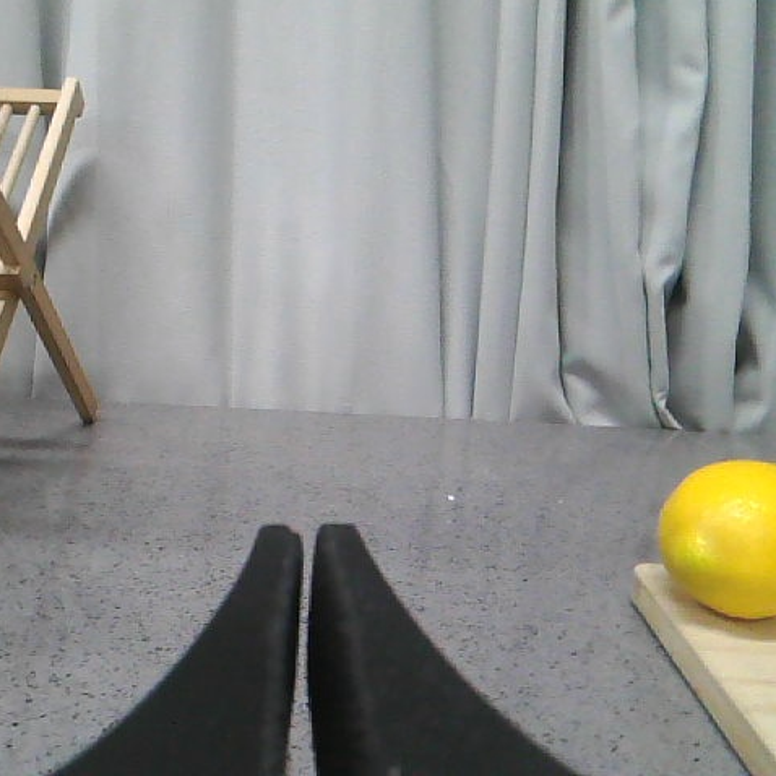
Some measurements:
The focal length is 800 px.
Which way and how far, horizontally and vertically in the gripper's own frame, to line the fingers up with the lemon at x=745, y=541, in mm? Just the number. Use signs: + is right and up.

176, -111

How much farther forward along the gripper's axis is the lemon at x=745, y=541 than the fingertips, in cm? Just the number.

17.5

